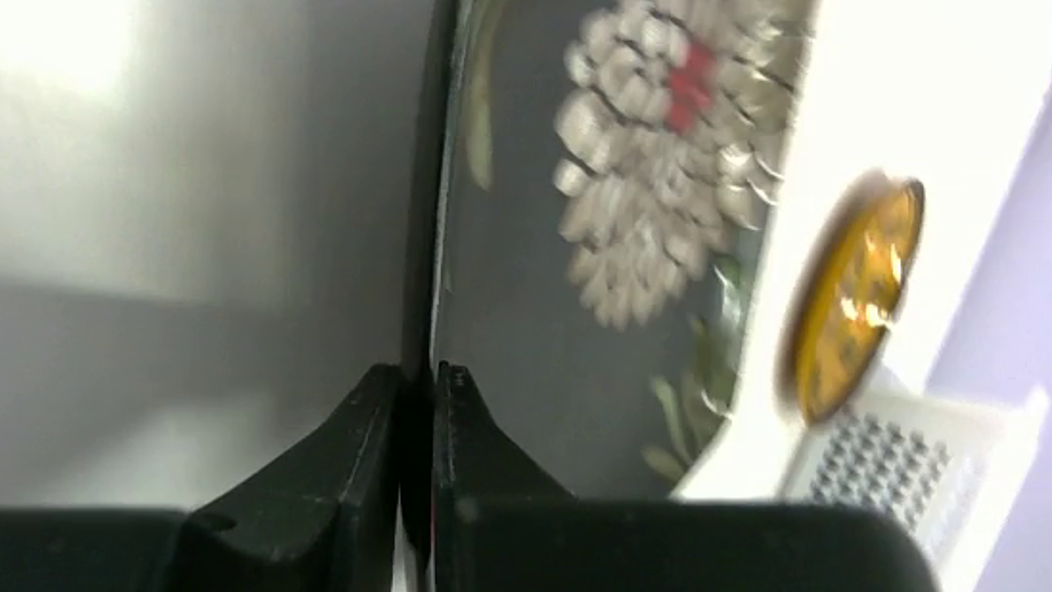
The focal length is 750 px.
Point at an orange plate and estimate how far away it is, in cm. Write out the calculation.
Pixel: (847, 317)
Opposite edges: (813, 421), (891, 187)
Span in pixels = √((891 - 813)² + (421 - 187)²) = 247 px
Physical span ≈ 13.3 cm
Distance = focal length · physical span / span in pixels = 750 · 13.3 / 247 = 40.4 cm
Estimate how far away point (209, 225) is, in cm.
13.2
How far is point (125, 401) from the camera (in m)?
0.131
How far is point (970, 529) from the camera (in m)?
0.396
